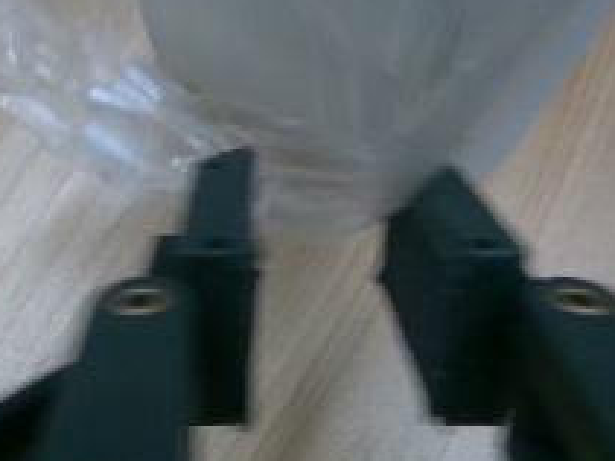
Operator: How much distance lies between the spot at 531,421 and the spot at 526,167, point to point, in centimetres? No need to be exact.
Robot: 10 cm
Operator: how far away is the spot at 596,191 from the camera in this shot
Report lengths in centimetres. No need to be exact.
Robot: 17 cm
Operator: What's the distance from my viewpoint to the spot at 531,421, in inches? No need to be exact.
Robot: 3 in
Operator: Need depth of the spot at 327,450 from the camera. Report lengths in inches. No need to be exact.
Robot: 5 in
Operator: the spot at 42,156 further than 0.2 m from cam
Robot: Nope
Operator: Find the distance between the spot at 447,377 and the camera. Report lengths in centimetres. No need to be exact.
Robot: 9 cm
